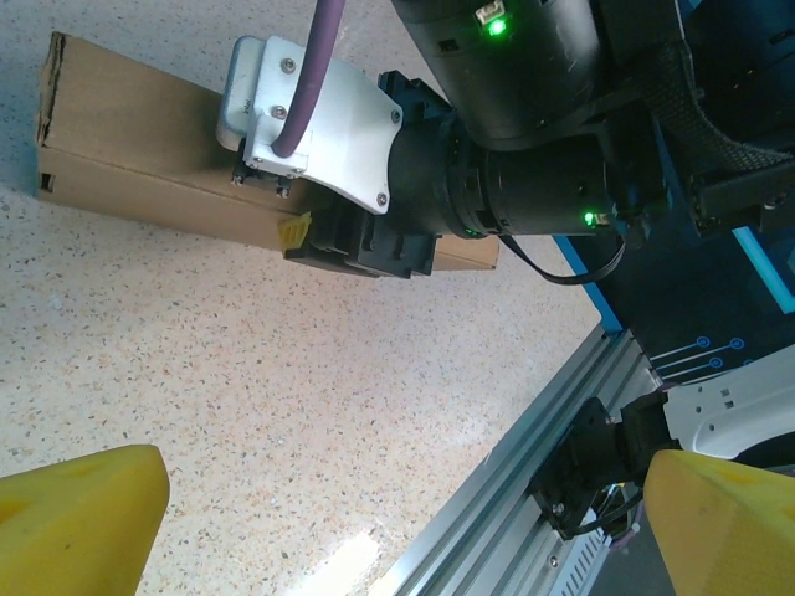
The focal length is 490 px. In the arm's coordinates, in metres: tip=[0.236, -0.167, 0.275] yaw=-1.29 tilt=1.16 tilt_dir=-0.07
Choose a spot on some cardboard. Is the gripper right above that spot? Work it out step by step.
Cardboard: at (131, 149)
Spot straight below the gripper: (118, 555)
Gap right in the image ≈ -0.068 m, ignoring height (the point only appears right of the landing spot because of the viewpoint)
Gap up in the image ≈ 0.156 m
Image right, in the arm's axes = (cos(yaw), sin(yaw)) = (cos(-1.29), sin(-1.29)) = (0.277, -0.961)
Image up, in the arm's axes = (-sin(yaw), cos(yaw)) = (0.961, 0.277)
Move = gap right * image right + gap up * image up = -0.068 * (0.277, -0.961) + 0.156 * (0.961, 0.277) = (0.131, 0.109) m
New position = tip + move = (0.236, -0.167) + (0.131, 0.109) = (0.367, -0.058) m
Length of the move = sqrt(0.131^2 + 0.109^2) = 0.170 m
Lined up (within 0.02 m)? 0.170 >= 0.02, so no
